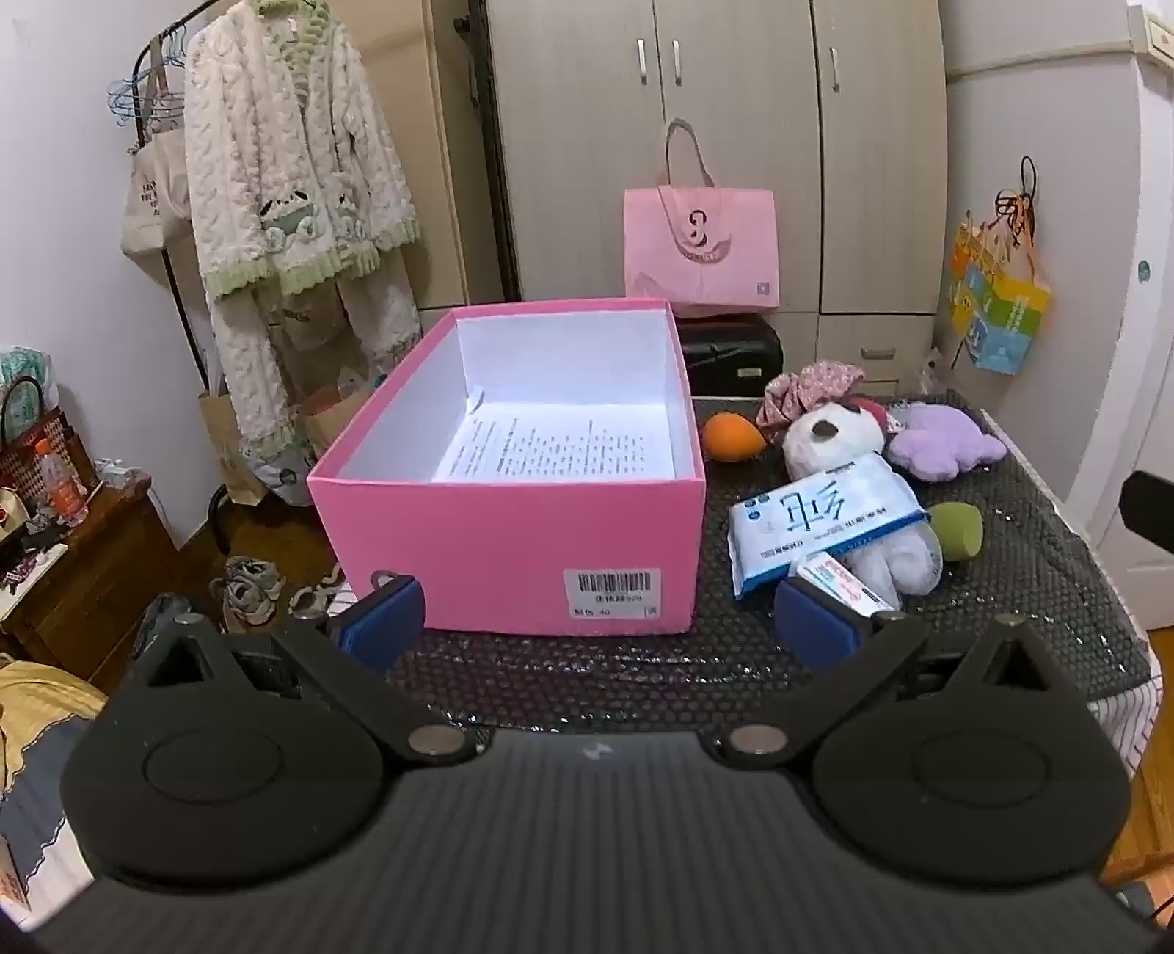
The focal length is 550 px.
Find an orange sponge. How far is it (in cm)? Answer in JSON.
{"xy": [731, 437], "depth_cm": 42.6}
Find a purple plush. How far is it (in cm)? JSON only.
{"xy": [943, 441], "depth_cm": 38.1}
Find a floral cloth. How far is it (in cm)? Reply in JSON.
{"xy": [808, 386], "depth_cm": 41.8}
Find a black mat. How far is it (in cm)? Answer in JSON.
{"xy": [1047, 581], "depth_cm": 28.0}
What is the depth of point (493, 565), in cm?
27.7
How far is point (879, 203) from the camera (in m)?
1.048
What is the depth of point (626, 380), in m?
0.521
